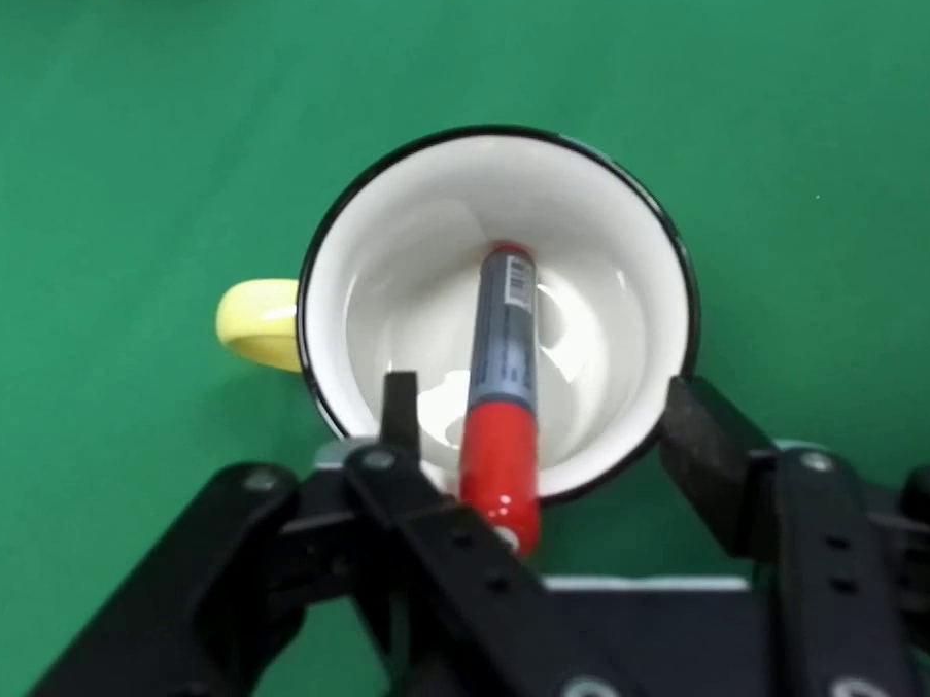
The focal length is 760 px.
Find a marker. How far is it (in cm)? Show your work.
Position in the image: (503, 358)
Endpoints: (467, 402), (535, 401)
Size in pixels = √((535 - 467)² + (402 - 401)²) = 68 px
Actual size ≈ 1.6 cm
Distance from the camera = focal length × actual size / size in pixels = 760 × 1.6 / 68 = 17.9 cm
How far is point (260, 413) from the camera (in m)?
0.27
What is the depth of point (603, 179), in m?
0.18
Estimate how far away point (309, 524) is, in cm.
11.5
